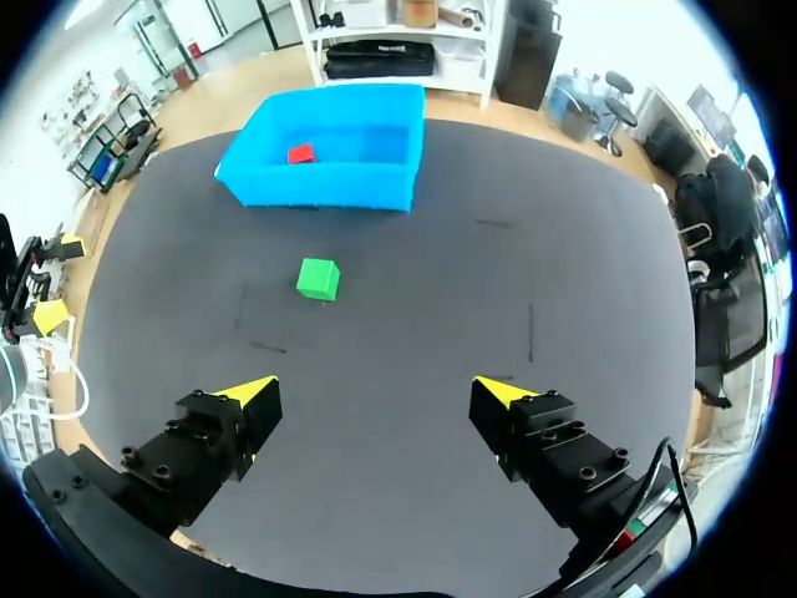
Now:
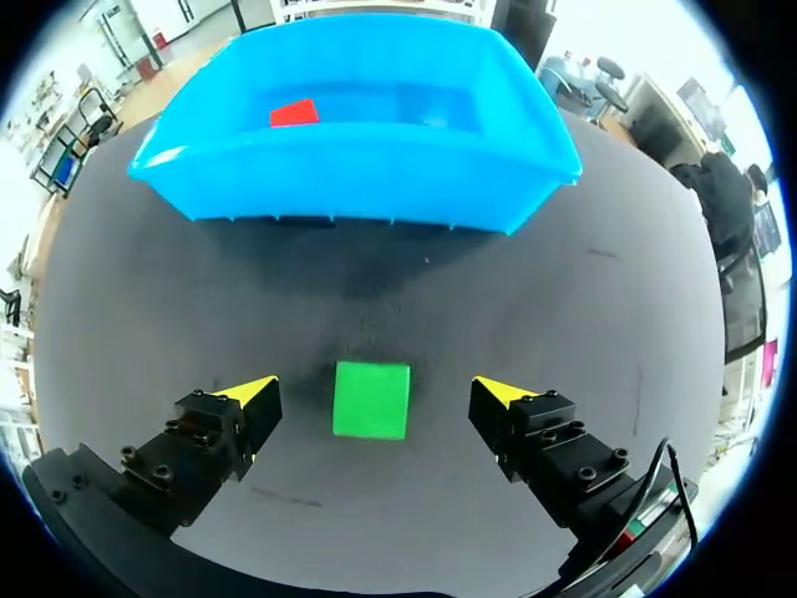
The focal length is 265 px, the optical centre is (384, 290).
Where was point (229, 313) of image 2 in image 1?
[263, 250]
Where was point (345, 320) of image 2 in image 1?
[318, 252]
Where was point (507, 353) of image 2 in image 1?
[399, 271]
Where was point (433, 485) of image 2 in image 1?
[350, 343]
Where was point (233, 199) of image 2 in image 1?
[270, 195]
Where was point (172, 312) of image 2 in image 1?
[230, 251]
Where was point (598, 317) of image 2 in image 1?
[476, 260]
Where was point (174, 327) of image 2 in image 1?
[230, 259]
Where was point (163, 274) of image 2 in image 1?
[226, 233]
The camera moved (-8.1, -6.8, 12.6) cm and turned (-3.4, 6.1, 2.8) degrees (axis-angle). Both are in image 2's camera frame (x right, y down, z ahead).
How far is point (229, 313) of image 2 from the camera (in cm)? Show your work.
Match in image 1: (263, 250)
Lens distortion: too large to triangulate
Depth ≈ 13.4 cm
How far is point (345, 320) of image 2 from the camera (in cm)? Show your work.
Match in image 1: (318, 252)
Lens distortion: small
With the camera's turn undone = (318, 252) rotated by (3.4, -6.1, -2.8) degrees = (284, 238)
Disparity in y = 238 - 320 = -82 px
Pixels from centre = 238 - 290 = -52 px
Depth = (focal length × move down - pixels from centre × move ahead) / disparity = (265 × (-6.8) - (-52) × 12.6) / (-82) = (-1802 - (-655.2)) / (-82) = -1146.8 / (-82) = 14.0 cm
